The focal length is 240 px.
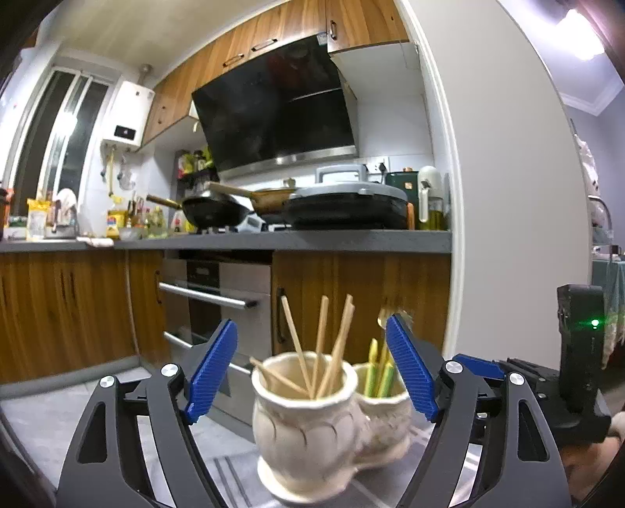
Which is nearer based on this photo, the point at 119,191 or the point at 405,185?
the point at 405,185

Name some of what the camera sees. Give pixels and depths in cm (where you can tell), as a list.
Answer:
- cream ceramic double-pot utensil holder (313,426): 14.1 cm
- white wall (520,234)
- oven (215,296): 66.5 cm

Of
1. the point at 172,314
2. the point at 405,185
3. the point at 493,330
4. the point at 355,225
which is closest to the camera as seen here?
the point at 493,330

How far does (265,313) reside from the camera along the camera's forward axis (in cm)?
63.9

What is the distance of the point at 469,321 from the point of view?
323 mm

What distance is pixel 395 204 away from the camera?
531mm

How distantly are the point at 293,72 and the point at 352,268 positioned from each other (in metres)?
0.952

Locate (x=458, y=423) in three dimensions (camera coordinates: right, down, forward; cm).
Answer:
(4.5, 5.1, 5.1)

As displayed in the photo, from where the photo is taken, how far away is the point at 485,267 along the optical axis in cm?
30.9

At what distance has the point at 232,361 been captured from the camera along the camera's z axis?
0.698 metres

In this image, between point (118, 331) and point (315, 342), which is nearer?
point (315, 342)

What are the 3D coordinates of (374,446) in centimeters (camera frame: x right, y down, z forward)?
(6.0, 18.5, 17.7)

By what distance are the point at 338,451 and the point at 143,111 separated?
7.329ft

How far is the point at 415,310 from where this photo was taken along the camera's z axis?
0.468 meters

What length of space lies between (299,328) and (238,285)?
0.741 feet

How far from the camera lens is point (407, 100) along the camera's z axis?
0.937m

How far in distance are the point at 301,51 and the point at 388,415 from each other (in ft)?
4.039

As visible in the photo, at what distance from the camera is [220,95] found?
1.032 metres
